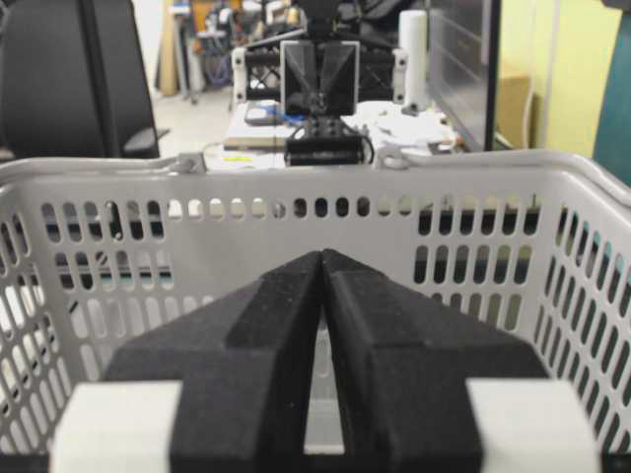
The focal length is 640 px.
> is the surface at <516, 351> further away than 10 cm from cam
nope
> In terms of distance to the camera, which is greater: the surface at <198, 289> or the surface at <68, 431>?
surface at <198, 289>
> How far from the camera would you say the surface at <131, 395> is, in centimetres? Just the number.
8.0
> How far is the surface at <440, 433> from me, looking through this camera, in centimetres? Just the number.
7.8
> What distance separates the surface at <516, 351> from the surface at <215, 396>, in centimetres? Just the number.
4.0
